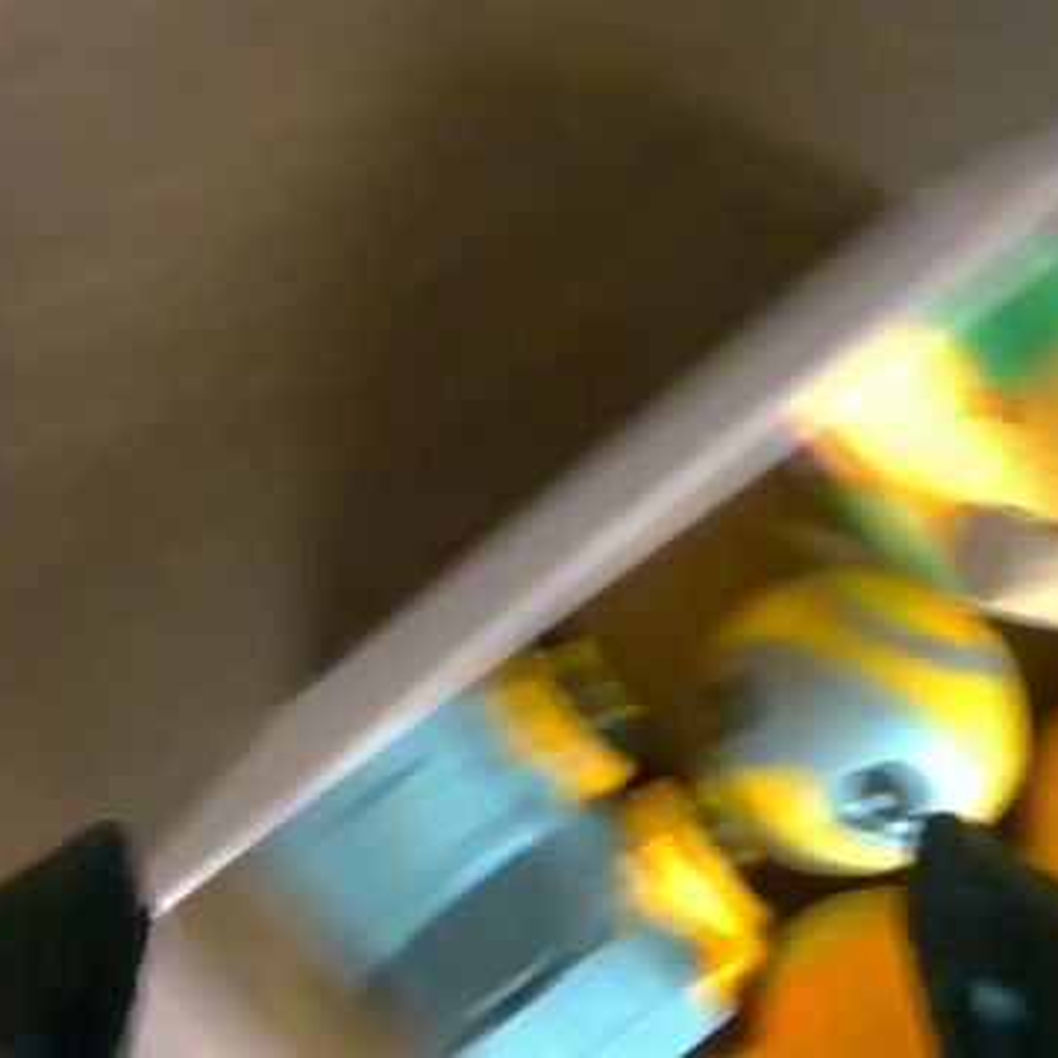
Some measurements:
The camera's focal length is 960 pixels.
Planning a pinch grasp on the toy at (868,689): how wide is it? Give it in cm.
5.8 cm.
